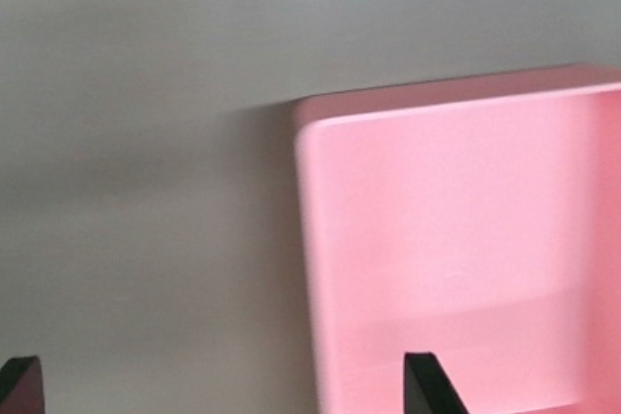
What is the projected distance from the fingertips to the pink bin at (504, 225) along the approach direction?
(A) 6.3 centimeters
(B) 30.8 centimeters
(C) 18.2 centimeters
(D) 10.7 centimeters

B

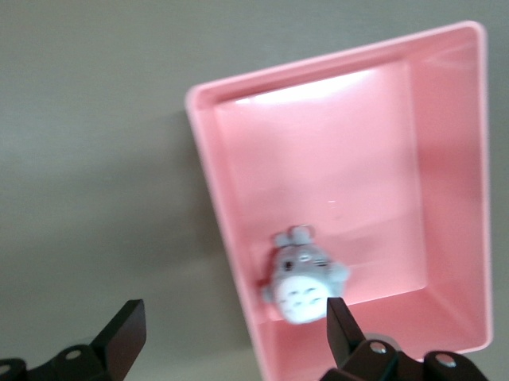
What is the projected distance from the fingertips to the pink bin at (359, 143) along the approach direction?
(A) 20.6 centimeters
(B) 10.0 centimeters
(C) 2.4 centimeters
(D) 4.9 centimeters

A

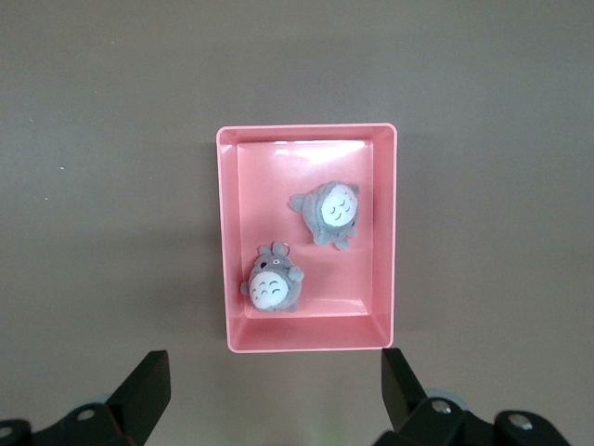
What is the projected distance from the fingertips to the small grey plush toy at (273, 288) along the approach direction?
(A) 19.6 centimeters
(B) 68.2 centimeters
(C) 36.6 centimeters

C

